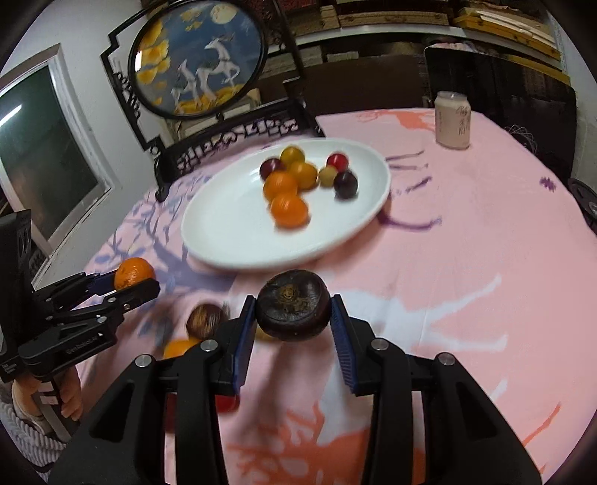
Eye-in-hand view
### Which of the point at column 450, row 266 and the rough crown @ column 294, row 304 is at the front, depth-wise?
The rough crown @ column 294, row 304

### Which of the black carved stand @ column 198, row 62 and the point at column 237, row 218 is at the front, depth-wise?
The point at column 237, row 218

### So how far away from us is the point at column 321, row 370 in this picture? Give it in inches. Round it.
5 in

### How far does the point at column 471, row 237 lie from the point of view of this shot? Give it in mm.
170 mm

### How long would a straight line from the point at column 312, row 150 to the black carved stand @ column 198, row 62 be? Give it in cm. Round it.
32 cm

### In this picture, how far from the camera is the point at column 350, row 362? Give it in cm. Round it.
7 cm

